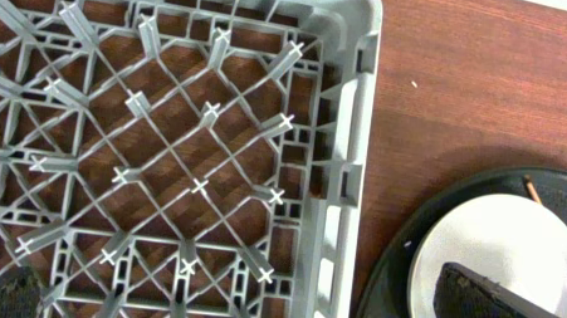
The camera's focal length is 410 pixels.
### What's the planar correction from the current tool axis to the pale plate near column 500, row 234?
25.2 cm to the right; 18.0 cm down.

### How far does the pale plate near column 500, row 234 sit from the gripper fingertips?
About 39.5 cm.

